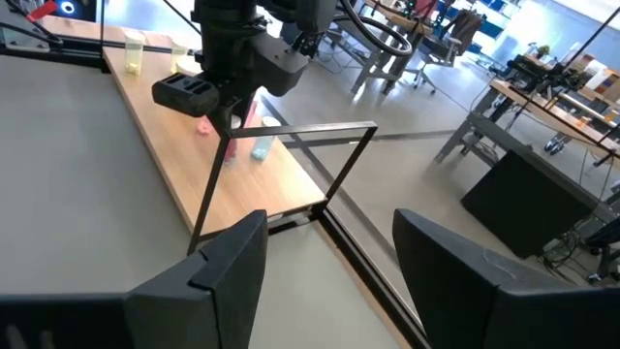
Estimate the camera's range to the surface at (x=383, y=168). I need it in centimeters.
245 centimeters
Please report how much more distance separates the camera from the surface at (x=604, y=231) than from the surface at (x=306, y=26). I need it in centimeters.
211 centimeters
Range to the surface at (x=25, y=121)? I need it in centimeters.
40 centimeters
How far into the scene is the surface at (x=114, y=183), counting from the camera? I need it in centimeters.
39 centimeters
